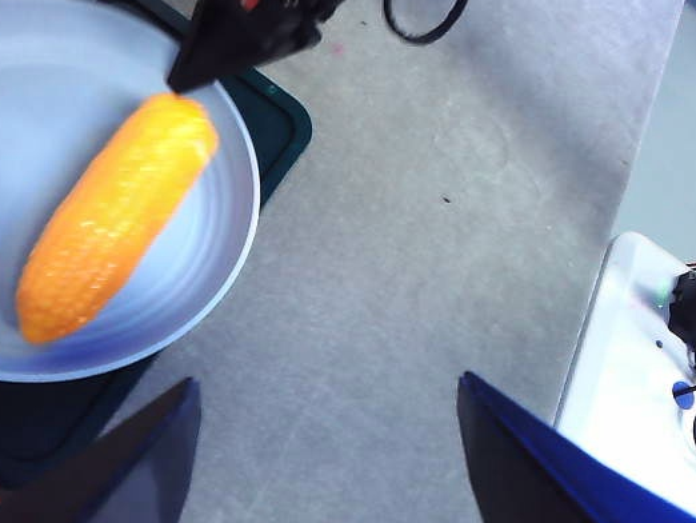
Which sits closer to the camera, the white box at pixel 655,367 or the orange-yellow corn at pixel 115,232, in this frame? The orange-yellow corn.
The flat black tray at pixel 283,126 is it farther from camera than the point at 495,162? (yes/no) No.
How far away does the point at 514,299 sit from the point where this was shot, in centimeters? 42.0 cm.
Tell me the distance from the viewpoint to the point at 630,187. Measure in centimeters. 52.3 cm.
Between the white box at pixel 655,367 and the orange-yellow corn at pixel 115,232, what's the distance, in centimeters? 37.8 cm.
